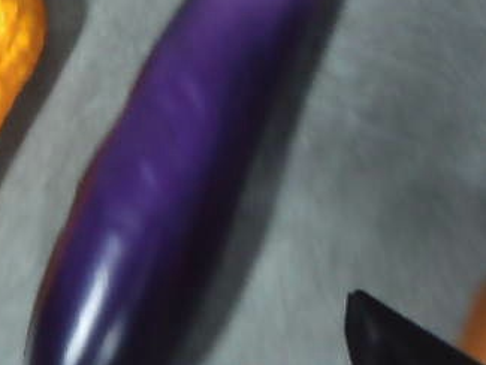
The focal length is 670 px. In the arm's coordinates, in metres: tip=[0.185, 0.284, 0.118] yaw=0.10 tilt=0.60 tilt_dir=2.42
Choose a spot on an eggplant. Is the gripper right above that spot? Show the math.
Eggplant: pixel (175, 139)
Going straight down, the gripper lands at: (286, 265)
Gap right in the picture ~ -0.020 m
Gap up in the picture ~ 0.036 m
Picture right, in the arm's axes = (cos(yaw), sin(yaw)) = (cos(0.10), sin(0.10)) = (0.995, 0.100)
Picture up, in the arm's axes = (-sin(yaw), cos(yaw)) = (-0.100, 0.995)
Move = gap right * picture right + gap up * picture up = -0.020 * (0.995, 0.100) + 0.036 * (-0.100, 0.995) = (-0.024, 0.034) m
New position = tip + move = (0.185, 0.284) + (-0.024, 0.034) = (0.161, 0.318) m
Distance to move = sqrt((-0.024)**2 + 0.034**2) = 0.042 m
Lined up (within 0.02 m)? 0.042 >= 0.02, so no
